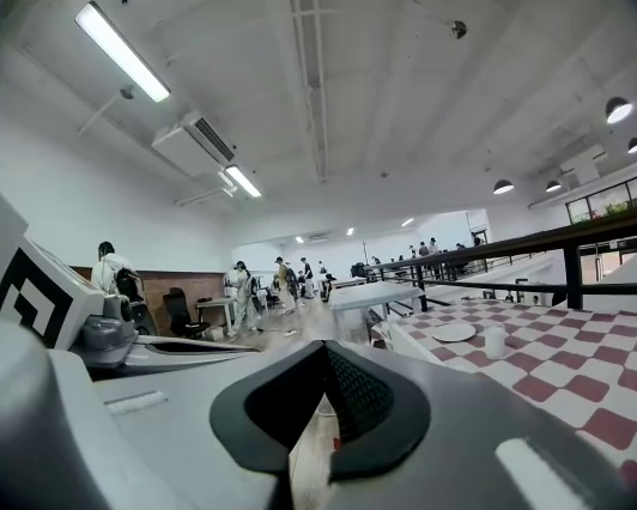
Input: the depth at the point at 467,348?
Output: 39 cm
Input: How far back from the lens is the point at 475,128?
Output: 255 cm
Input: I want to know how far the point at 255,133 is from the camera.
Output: 256 cm
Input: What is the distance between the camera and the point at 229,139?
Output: 255 cm
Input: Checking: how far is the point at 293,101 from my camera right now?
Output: 200 cm
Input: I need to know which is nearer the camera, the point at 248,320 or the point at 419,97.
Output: The point at 419,97
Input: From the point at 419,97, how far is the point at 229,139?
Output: 324 cm
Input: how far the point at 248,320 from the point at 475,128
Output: 657 cm
